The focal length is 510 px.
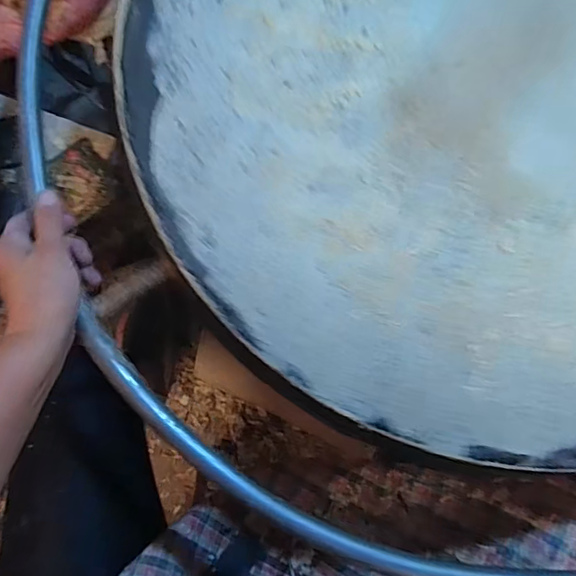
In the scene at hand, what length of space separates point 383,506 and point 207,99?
43.4 cm

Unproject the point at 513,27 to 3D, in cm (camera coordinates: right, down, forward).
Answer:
(17.8, -21.0, 42.9)

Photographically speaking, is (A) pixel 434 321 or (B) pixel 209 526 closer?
(A) pixel 434 321

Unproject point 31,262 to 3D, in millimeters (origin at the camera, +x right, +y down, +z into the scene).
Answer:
(-190, -19, 360)

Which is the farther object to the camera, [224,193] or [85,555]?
[85,555]

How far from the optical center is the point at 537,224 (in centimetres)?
40.3

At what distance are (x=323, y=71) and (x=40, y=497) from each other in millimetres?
454

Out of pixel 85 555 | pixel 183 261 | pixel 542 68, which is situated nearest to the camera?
pixel 183 261

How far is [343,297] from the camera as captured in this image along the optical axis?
1.255ft

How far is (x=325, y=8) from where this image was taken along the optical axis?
0.42 metres

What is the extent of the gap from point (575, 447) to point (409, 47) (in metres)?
0.32

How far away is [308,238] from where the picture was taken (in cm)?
38.5

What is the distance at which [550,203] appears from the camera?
40.6 centimetres

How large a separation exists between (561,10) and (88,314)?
452mm

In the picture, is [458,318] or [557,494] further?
[557,494]

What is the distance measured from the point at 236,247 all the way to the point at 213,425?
0.89 m

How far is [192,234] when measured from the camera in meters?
0.38

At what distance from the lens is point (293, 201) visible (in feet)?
1.27

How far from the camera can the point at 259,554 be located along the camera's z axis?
53.6 cm

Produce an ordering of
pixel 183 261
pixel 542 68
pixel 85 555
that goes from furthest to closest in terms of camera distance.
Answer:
pixel 85 555 → pixel 542 68 → pixel 183 261

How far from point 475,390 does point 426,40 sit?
10.85 inches

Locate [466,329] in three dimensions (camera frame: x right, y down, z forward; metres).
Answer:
(0.128, 0.030, 0.386)

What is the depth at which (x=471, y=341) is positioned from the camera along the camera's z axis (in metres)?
0.39
